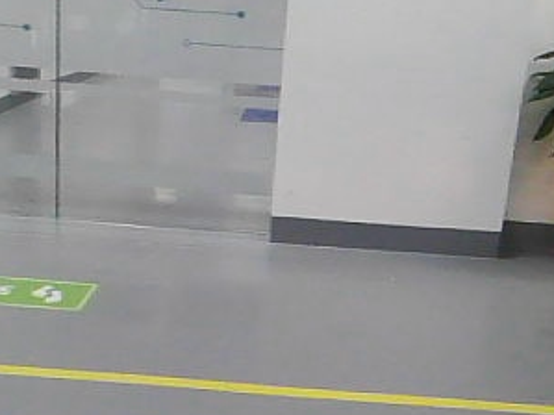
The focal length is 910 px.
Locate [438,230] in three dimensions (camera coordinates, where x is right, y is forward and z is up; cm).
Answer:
(64.9, 367.9, -9.5)

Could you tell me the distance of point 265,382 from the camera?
7.794 ft

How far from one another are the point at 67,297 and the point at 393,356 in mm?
1050

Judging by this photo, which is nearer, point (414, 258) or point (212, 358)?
point (212, 358)

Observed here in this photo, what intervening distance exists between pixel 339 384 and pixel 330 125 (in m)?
1.455

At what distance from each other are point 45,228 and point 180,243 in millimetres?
556

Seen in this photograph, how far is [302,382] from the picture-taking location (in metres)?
2.391

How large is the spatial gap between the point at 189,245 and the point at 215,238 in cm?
16.8

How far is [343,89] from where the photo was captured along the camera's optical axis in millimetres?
3589

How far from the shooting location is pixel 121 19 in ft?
11.897

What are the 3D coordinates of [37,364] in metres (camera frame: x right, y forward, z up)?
(-0.628, 2.402, -0.414)

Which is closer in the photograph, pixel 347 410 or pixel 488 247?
pixel 347 410

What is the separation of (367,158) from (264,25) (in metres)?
0.655

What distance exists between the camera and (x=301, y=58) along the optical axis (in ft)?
11.734

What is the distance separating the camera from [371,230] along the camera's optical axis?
3691mm

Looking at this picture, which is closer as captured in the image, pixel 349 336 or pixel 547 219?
pixel 349 336

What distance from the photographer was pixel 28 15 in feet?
11.969

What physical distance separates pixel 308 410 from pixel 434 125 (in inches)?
66.17

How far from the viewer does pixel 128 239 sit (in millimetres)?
3576

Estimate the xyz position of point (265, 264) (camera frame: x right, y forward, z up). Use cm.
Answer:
(-3.9, 336.7, -21.0)

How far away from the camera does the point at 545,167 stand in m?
3.693
